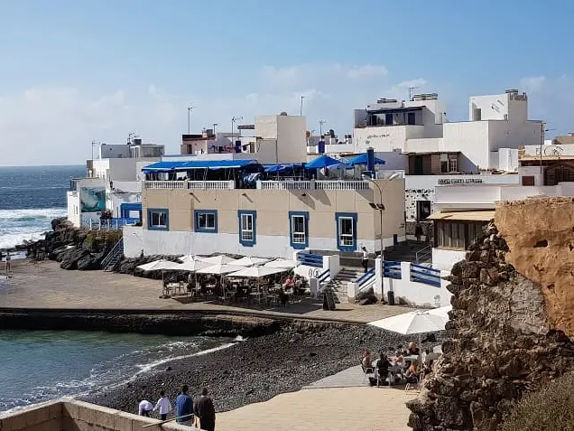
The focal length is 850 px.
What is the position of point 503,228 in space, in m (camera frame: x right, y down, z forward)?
(2.86, 0.17, 11.38)

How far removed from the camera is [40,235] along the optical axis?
72772 millimetres

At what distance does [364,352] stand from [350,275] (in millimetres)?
8654

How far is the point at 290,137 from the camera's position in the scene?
170 feet

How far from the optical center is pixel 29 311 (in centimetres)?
3467

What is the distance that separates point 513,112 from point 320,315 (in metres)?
28.7

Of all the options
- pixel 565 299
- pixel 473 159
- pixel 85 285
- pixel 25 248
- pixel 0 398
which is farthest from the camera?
pixel 25 248

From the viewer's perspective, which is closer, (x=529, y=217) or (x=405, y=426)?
(x=529, y=217)

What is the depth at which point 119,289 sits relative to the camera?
38.5 m

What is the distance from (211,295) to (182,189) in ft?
31.5

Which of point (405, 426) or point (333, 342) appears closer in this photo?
point (405, 426)

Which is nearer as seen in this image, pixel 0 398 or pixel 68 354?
pixel 0 398

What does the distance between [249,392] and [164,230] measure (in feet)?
71.3

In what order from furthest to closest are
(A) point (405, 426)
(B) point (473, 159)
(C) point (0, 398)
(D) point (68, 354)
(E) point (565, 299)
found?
1. (B) point (473, 159)
2. (D) point (68, 354)
3. (C) point (0, 398)
4. (A) point (405, 426)
5. (E) point (565, 299)

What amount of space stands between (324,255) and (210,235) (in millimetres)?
7393

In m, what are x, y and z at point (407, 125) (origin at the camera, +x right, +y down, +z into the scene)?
(8.21, -6.16, 58.38)

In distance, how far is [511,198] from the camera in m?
30.5

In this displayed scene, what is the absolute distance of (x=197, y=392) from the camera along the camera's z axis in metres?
23.7

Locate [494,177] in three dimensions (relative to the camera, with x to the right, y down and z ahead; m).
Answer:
(9.35, -1.71, 38.85)

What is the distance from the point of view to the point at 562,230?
11.2 meters

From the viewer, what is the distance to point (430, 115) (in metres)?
59.9

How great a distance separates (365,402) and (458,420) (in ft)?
27.4

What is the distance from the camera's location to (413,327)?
21627 millimetres
